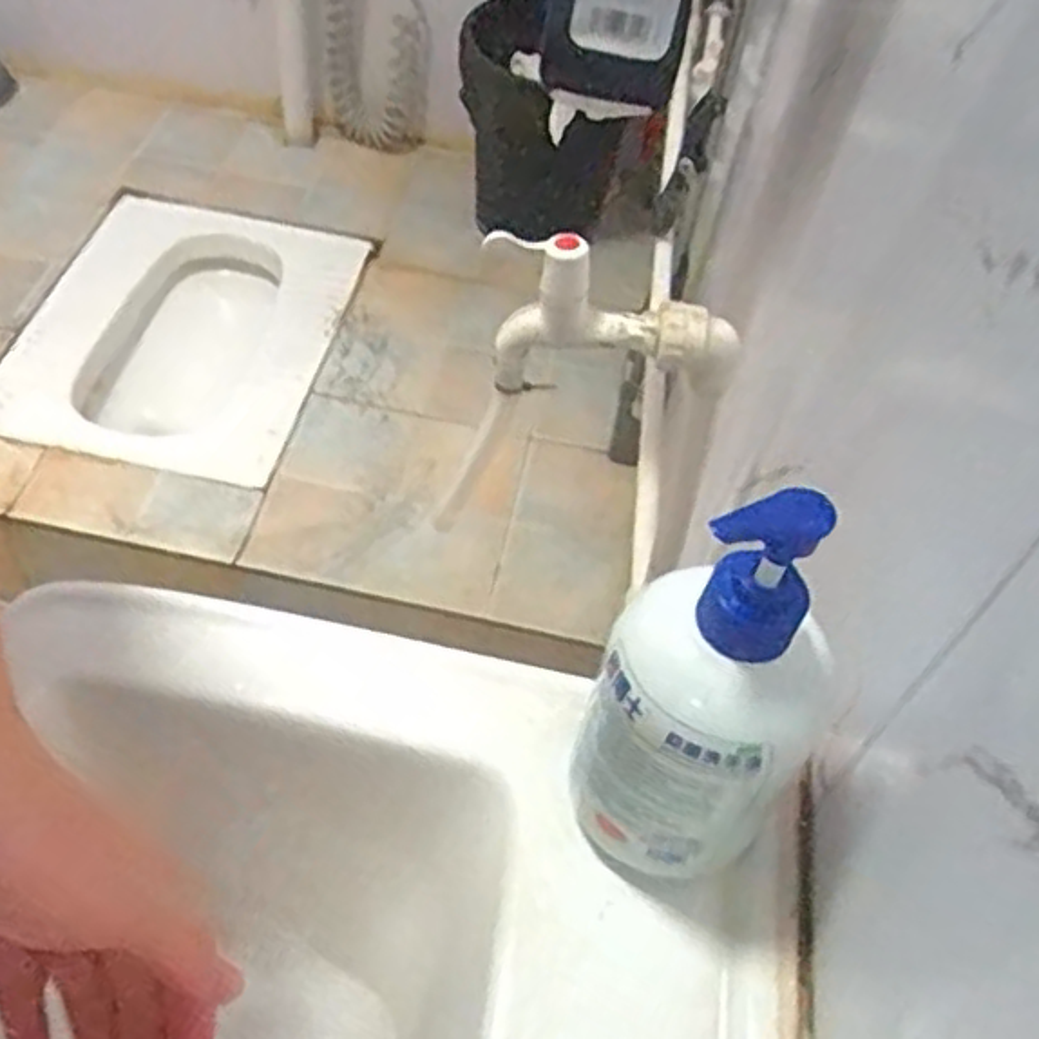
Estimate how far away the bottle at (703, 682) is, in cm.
35.8
